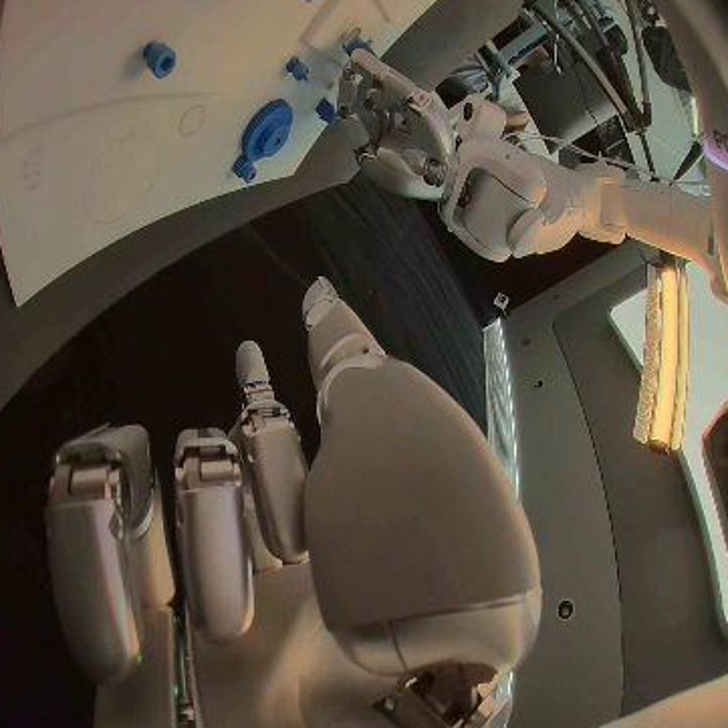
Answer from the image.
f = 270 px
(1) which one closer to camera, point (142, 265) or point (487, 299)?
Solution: Point (142, 265) is nearer the lens.
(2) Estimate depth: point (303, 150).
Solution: Roughly 35.4 centimeters.
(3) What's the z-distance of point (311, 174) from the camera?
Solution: Roughly 48.8 centimeters.
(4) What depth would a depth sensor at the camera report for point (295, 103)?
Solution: Roughly 24.3 centimeters.
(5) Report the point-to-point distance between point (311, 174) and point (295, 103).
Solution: Around 25.8 centimeters, point to point.
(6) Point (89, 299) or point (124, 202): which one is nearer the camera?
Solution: That's point (124, 202).
